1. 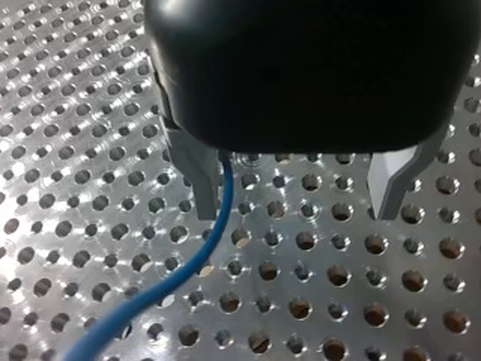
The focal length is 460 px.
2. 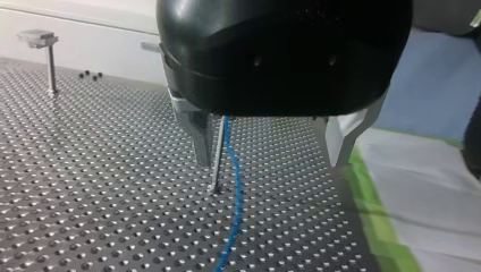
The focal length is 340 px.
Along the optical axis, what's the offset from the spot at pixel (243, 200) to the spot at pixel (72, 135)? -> 77 millimetres
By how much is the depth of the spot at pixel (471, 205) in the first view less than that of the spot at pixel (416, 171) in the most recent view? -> 461 millimetres
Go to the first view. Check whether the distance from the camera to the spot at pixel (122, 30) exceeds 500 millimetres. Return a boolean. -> false
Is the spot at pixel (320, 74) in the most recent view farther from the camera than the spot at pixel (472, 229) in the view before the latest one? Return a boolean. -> false
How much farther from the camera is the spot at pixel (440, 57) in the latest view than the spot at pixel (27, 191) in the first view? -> 861 millimetres
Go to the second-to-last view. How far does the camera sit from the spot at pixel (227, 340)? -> 180 millimetres
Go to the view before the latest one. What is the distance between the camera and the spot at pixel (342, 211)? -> 198 millimetres
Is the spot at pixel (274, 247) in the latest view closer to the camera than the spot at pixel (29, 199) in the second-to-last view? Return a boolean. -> false
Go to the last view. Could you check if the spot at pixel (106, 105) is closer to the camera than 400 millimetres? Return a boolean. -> false
